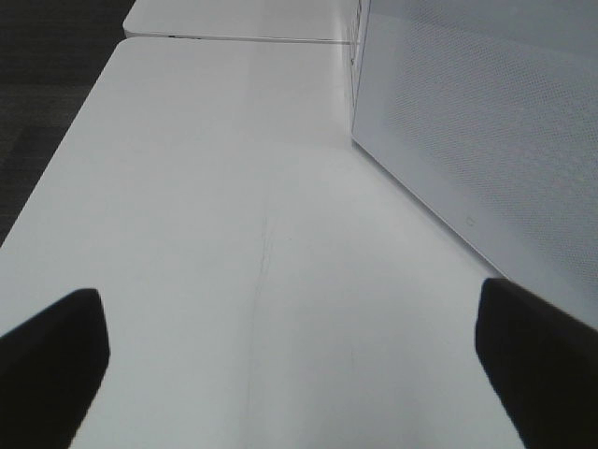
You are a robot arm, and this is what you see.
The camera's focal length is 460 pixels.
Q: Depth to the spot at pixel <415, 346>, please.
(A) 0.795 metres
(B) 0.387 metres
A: B
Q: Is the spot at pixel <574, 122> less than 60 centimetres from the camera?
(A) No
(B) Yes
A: B
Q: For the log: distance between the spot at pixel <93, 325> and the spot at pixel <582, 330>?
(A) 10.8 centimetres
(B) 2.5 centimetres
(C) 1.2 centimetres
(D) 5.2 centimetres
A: A
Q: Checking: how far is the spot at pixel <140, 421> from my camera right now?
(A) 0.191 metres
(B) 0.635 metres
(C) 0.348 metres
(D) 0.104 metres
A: C
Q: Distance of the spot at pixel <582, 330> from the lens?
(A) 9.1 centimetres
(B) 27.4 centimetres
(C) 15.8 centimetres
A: A
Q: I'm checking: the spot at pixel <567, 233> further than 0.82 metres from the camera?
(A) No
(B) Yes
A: A
